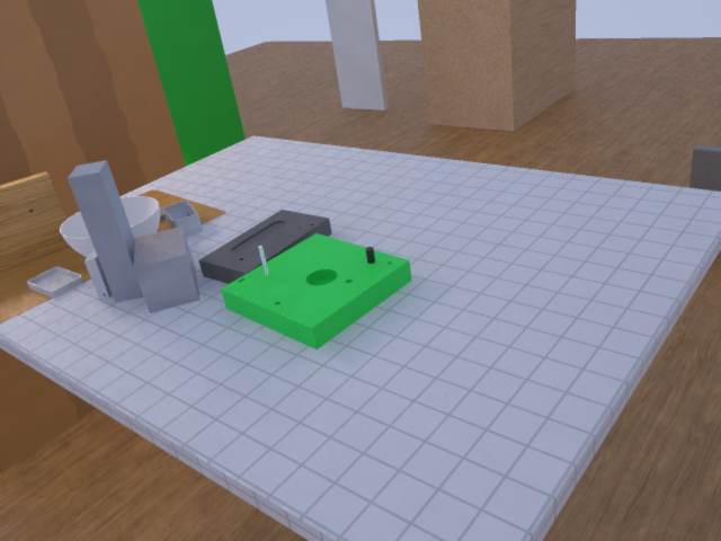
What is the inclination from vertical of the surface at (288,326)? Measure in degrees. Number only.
0
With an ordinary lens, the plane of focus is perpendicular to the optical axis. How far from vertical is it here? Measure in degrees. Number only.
29
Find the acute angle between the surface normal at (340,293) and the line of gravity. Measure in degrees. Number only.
0
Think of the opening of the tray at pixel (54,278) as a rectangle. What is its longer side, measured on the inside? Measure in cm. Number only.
8
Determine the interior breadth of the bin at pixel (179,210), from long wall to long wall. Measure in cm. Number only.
4
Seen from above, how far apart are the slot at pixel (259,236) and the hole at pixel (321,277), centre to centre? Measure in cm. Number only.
20
